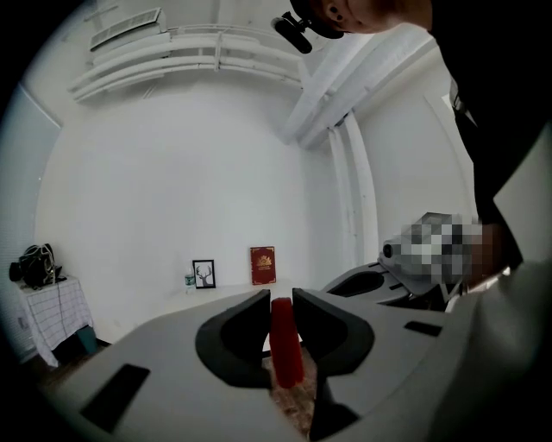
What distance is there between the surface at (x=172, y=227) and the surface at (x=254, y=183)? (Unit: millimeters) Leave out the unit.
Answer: 663
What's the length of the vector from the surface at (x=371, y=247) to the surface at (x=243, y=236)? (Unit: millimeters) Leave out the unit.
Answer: 818
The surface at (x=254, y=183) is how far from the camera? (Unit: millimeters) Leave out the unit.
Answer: 951
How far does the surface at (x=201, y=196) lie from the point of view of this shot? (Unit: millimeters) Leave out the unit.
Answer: 832
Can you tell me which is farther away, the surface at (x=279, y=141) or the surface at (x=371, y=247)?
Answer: surface at (x=279, y=141)
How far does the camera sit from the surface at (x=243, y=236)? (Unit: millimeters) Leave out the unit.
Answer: 898
